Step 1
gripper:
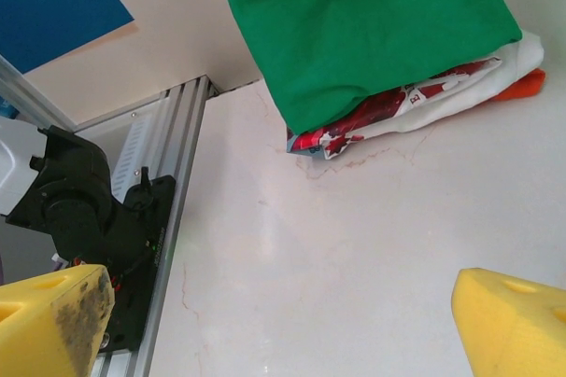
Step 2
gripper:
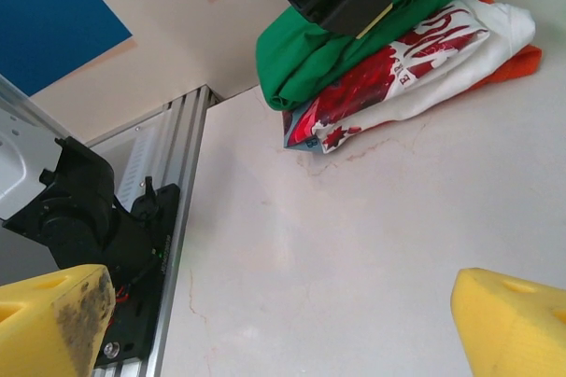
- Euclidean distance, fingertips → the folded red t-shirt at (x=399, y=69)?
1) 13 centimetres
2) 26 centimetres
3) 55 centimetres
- 2
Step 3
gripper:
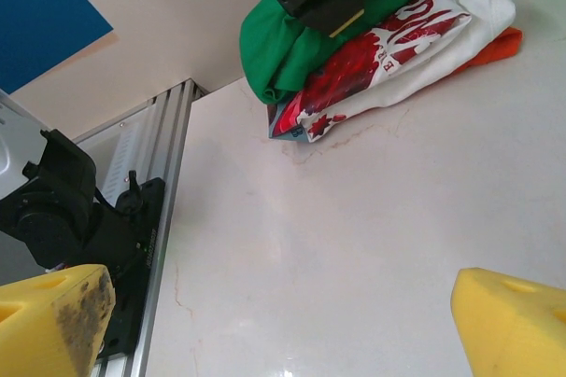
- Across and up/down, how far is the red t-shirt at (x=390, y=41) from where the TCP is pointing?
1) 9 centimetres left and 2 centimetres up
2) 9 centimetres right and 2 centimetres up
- 2
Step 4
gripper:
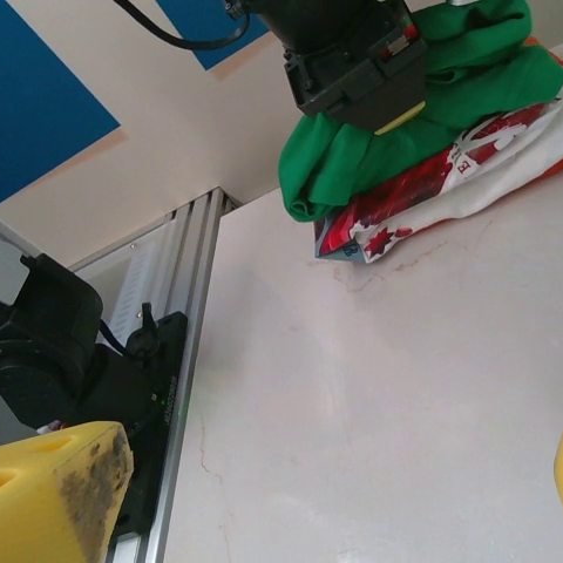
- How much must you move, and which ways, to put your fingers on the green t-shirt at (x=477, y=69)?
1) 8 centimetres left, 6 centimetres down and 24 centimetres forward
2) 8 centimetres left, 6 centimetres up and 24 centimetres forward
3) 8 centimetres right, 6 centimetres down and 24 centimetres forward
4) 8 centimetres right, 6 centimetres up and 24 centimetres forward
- 4
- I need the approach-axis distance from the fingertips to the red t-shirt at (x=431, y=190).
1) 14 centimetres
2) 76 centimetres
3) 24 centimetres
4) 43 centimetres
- 3
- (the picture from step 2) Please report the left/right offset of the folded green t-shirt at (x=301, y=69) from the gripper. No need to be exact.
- 2 centimetres right
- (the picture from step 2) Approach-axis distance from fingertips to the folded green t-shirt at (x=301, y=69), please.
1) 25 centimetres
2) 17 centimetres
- 1
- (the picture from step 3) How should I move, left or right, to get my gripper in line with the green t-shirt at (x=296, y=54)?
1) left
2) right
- 2
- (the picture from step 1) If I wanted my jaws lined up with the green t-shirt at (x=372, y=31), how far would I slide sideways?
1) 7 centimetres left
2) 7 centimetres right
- 2
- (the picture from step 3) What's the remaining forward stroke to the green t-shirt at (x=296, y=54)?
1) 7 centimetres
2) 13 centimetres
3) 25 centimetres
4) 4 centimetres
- 3
